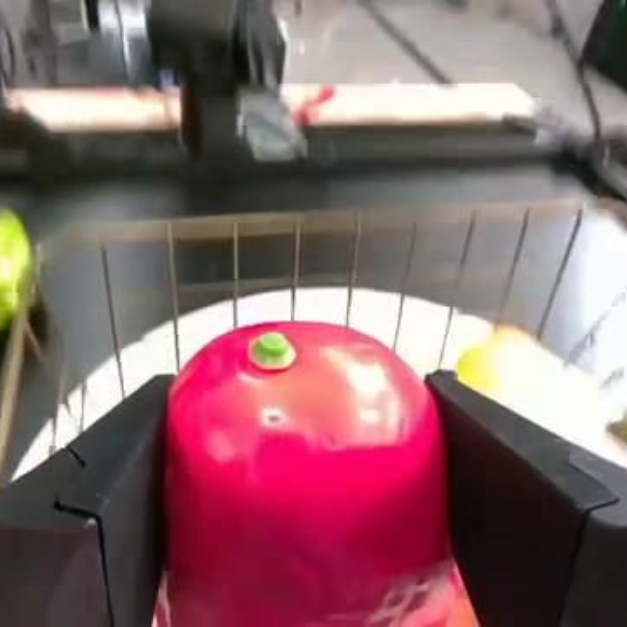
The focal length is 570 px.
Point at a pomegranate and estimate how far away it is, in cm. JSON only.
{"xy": [307, 481], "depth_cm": 7.4}
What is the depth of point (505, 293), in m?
0.416
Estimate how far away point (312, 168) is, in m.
0.530
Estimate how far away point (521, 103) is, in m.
0.638
